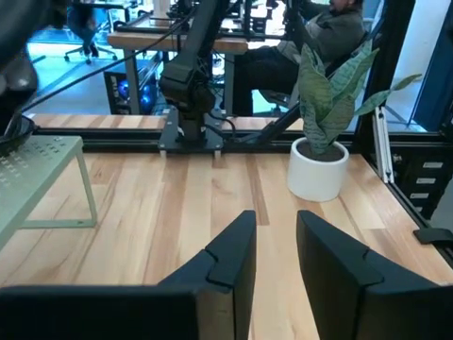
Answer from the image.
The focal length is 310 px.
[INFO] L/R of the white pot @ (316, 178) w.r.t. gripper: right
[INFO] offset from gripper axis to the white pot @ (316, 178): 9.4 centimetres to the right; 11.8 centimetres down
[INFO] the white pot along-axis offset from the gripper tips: 35.8 centimetres
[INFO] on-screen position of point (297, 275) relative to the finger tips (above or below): below
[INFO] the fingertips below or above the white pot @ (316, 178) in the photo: below
